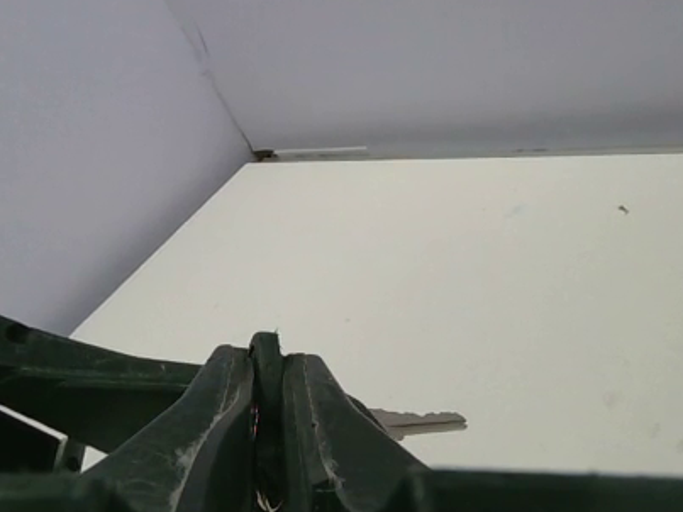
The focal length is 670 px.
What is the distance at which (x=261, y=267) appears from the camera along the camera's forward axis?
0.679 m

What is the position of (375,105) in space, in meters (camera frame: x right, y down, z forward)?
(0.036, -0.167, 0.758)

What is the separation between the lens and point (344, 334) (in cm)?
53.9

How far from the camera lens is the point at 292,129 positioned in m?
0.870

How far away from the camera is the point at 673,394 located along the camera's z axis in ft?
1.249

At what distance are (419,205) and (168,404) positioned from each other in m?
0.462

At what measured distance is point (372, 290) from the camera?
0.570 meters

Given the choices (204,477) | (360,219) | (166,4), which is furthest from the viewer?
(166,4)

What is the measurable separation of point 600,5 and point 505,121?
0.149m

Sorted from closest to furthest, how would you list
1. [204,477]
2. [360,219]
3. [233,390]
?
[204,477]
[233,390]
[360,219]

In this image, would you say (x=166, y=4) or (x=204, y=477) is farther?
(x=166, y=4)

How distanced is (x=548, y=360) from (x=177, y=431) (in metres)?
0.378

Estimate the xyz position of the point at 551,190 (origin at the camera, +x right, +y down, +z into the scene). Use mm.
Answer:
(174, -54, 576)

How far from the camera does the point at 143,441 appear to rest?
8.9cm

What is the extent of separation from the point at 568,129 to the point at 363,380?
321mm

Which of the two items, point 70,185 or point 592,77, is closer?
point 592,77

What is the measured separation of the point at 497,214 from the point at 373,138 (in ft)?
0.839

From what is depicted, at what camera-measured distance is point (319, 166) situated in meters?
0.809

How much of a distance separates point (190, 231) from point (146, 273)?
7.9cm

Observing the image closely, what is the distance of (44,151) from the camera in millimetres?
740

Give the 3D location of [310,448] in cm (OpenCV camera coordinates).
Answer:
(-0.4, 2.6, 9.0)

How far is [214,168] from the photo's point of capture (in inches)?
35.99

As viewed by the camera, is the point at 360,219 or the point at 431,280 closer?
the point at 431,280
